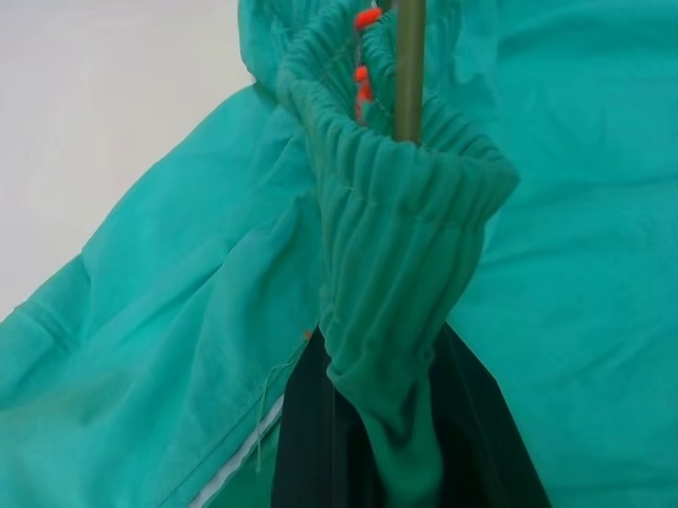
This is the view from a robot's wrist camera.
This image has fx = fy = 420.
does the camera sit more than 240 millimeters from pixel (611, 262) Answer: nope
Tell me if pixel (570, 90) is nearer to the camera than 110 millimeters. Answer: nope
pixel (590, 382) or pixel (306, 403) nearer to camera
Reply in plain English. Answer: Between pixel (306, 403) and pixel (590, 382), the nearer to the camera turns out to be pixel (306, 403).
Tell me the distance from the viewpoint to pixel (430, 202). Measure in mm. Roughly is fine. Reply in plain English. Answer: The range from the camera to pixel (430, 202) is 55 millimeters.
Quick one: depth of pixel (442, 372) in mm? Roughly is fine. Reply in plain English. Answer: Pixel (442, 372) is at a depth of 63 millimeters.
